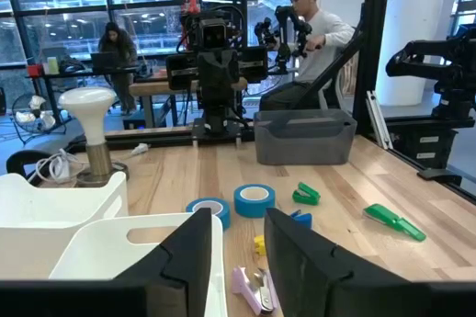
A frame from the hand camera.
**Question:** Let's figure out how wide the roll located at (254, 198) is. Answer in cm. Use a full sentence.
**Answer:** A grasp on the roll located at (254, 198) requires a jaw opening of about 5.8 centimetres.

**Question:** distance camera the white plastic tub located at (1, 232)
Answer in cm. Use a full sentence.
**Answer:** In camera coordinates, the white plastic tub located at (1, 232) has a depth of 29.5 centimetres.

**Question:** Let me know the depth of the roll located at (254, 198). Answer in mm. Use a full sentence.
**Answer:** The roll located at (254, 198) lies at roughly 447 millimetres from the camera.

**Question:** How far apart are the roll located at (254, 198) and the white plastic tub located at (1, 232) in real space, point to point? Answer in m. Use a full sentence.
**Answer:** The actual distance between the roll located at (254, 198) and the white plastic tub located at (1, 232) is close to 0.314 metres.

